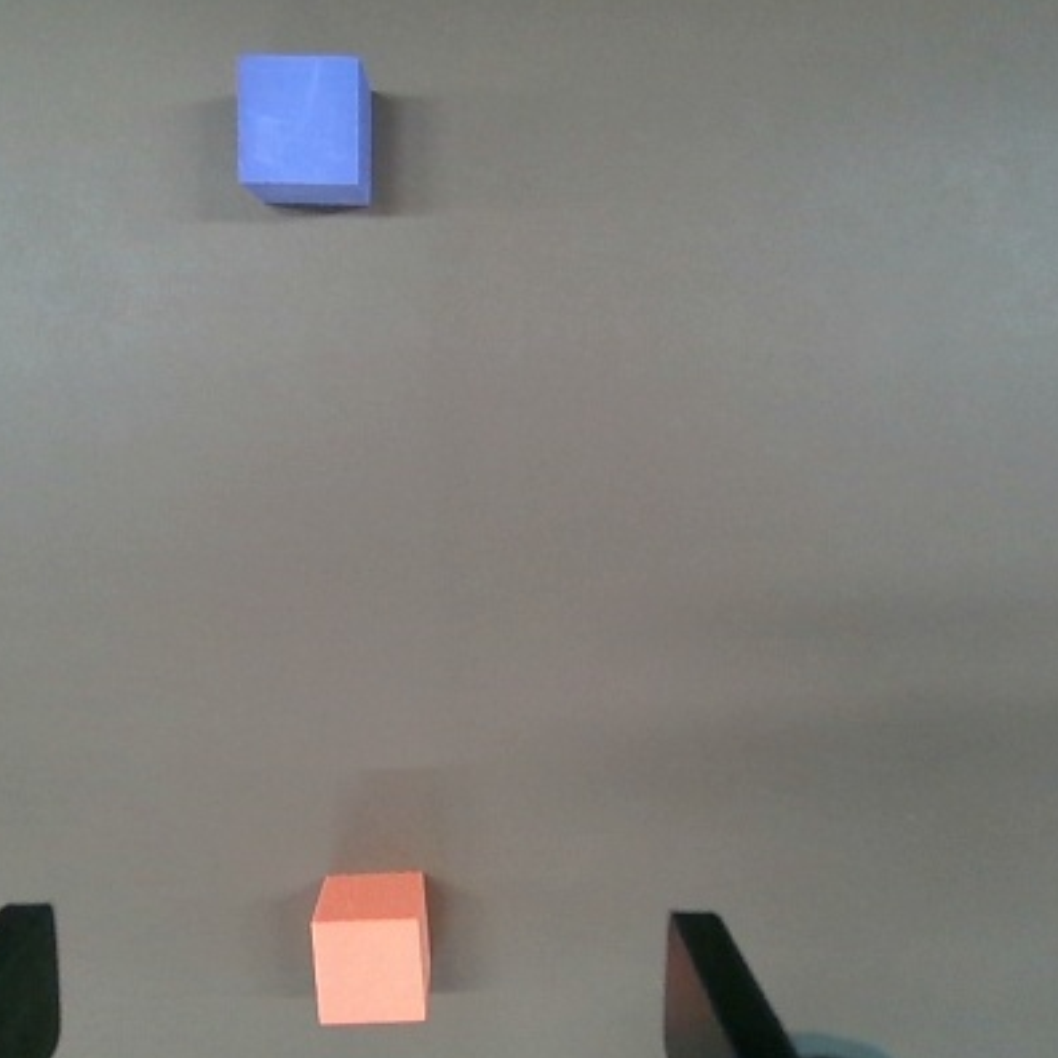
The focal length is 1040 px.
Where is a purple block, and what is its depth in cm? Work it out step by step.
Pixel: (303, 126)
Edge pixels: (236, 132), (372, 132)
Apparent size = 372 - 236 = 136 px
Real size ≈ 6.5 cm
Distance = focal length × real size / apparent size = 1040 × 6.5 / 136 = 49.7 cm
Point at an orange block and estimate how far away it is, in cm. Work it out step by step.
Pixel: (372, 944)
Edge pixels: (367, 871), (375, 1023)
Apparent size = √((375 - 367)² + (1023 - 871)²) = 152 px
Real size ≈ 8.5 cm
Distance = focal length × real size / apparent size = 1040 × 8.5 / 152 = 58.2 cm
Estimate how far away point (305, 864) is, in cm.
62.8
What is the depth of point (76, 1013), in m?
0.649
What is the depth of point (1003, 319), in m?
0.564
